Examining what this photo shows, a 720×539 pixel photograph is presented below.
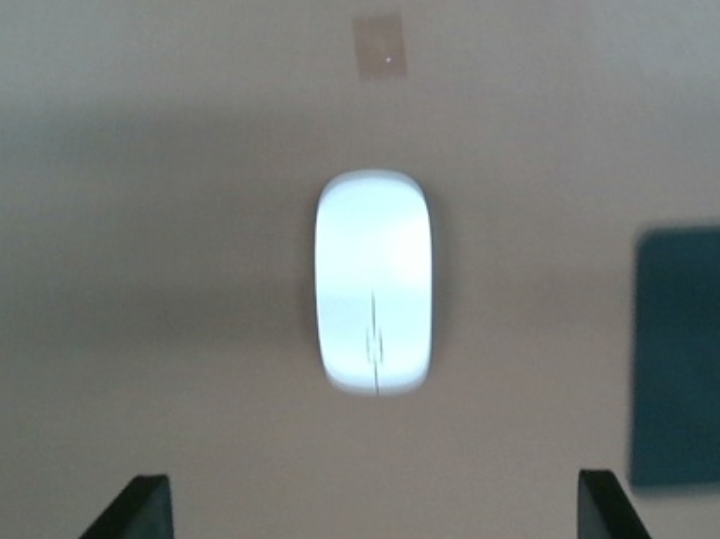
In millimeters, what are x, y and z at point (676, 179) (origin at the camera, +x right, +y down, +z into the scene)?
(166, -47, 344)

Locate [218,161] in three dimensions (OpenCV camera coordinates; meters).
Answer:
(-0.072, -0.056, 0.355)

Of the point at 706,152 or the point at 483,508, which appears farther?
the point at 483,508

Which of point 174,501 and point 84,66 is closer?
point 84,66

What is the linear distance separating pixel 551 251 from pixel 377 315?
9.9 cm

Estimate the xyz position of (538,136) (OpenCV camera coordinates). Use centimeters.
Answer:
(9.2, -6.8, 34.2)

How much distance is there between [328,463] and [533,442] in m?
0.119

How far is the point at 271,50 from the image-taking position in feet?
1.102

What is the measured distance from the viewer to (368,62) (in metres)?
0.335

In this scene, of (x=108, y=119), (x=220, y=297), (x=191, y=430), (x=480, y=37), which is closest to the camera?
(x=480, y=37)

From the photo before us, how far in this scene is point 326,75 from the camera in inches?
13.32

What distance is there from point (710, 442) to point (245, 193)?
301 mm

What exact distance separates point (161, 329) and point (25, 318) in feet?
0.240

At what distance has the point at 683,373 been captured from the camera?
0.378 metres

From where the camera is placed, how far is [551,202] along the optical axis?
0.352 m

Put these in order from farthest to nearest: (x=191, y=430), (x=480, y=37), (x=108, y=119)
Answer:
(x=191, y=430) → (x=108, y=119) → (x=480, y=37)

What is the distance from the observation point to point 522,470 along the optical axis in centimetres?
40.2

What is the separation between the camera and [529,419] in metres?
0.392

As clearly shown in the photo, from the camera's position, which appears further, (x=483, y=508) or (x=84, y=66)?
(x=483, y=508)

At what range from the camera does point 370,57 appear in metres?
0.334

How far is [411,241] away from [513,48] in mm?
109

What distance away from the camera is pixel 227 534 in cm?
42.5

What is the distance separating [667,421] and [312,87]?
0.899 feet
